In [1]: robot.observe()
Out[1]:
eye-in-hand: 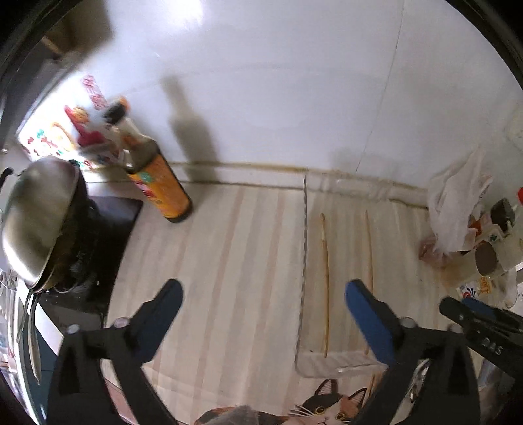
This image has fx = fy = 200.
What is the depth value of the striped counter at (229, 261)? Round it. The striped counter at (229, 261) appears at a camera distance of 32 cm.
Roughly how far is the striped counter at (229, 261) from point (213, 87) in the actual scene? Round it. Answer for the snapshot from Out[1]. The direct distance between the striped counter at (229, 261) and point (213, 87) works out to 26 cm.
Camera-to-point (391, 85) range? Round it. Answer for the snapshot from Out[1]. The image puts point (391, 85) at a depth of 17 cm.
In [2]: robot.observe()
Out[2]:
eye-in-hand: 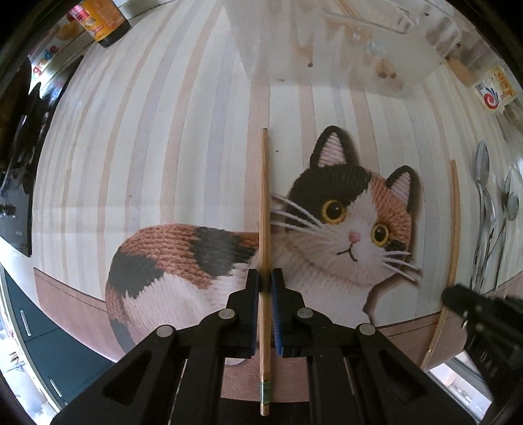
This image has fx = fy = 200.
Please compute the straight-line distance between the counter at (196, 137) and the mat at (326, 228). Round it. Measured in 3D, the distance from the counter at (196, 137) to the mat at (326, 228) is 11 cm.
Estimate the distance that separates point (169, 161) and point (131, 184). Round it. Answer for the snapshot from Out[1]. distance from point (169, 161) to point (131, 184) is roughly 14 cm
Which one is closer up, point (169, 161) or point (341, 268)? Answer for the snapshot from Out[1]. In the depth comparison of point (169, 161) and point (341, 268), the closer one is point (341, 268).
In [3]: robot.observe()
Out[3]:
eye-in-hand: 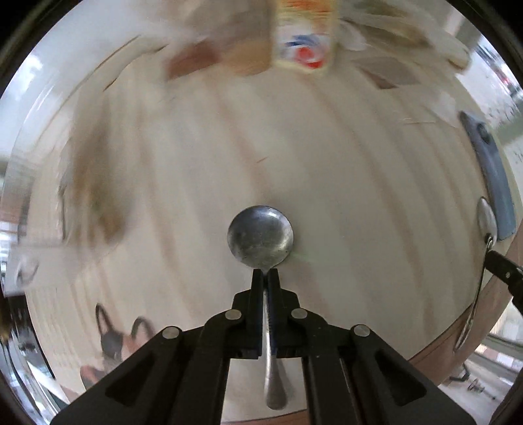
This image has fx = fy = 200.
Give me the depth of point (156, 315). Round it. Along the camera's viewing axis, point (156, 315) is 14 cm out.
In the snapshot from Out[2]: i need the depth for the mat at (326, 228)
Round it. The mat at (326, 228) appears at a camera distance of 13 cm.
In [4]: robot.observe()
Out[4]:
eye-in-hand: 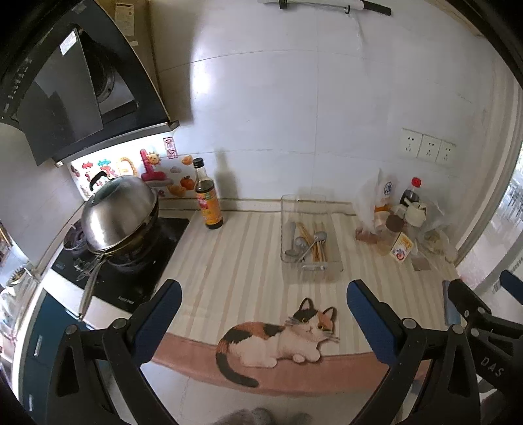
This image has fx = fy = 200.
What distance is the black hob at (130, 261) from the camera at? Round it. From where the picture was taken, the black hob at (130, 261) is about 49 cm away.
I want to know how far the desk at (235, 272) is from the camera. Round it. From where the picture was taken, the desk at (235, 272) is about 53 cm away.
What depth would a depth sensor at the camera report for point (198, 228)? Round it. The depth of point (198, 228) is 66 cm.
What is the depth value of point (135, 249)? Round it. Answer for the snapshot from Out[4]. Point (135, 249) is at a depth of 49 cm.
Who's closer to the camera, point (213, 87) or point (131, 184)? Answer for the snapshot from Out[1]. For point (213, 87) versus point (131, 184), closer to the camera is point (213, 87).
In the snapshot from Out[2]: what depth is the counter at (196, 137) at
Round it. By my estimate, the counter at (196, 137) is 13 cm from the camera.
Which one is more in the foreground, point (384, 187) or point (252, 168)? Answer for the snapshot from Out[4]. In the depth comparison of point (384, 187) and point (252, 168), the closer one is point (384, 187).
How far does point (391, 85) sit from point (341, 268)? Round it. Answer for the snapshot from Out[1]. The estimated distance from point (391, 85) to point (341, 268) is 28 cm.
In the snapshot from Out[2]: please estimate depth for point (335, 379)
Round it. The distance from the camera to point (335, 379) is 4 cm.
